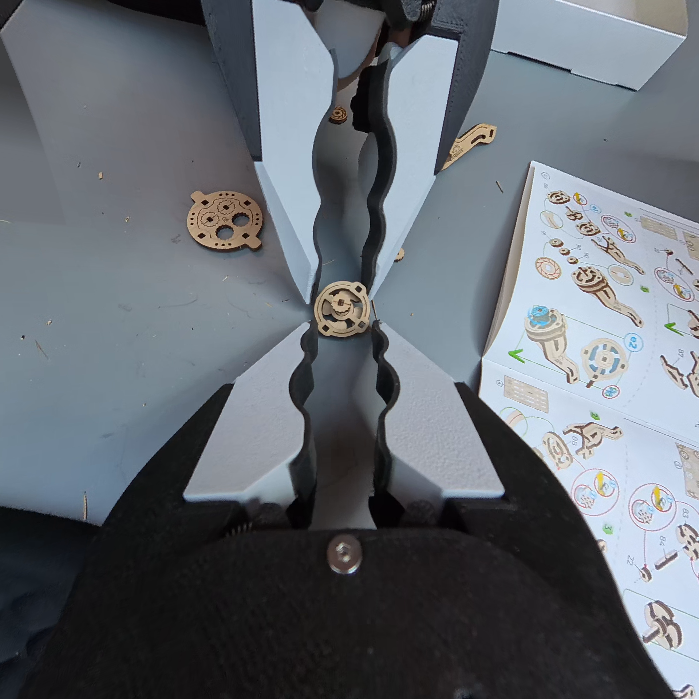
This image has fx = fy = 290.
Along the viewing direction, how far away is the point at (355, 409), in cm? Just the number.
14.7
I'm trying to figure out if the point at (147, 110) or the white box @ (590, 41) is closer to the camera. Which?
point at (147, 110)
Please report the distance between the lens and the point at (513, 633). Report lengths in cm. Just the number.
4.2
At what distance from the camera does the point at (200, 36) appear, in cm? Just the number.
21.0
